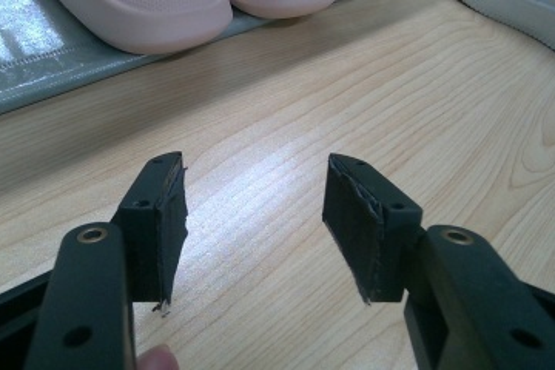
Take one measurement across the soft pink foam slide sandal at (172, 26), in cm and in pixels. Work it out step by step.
Real size: about 8.0 cm
Endpoints: (87, 26), (225, 26)
Size in the image = 225 - 87 = 138 px
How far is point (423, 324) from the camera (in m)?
0.07
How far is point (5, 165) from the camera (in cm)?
15.5
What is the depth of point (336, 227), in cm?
10.4
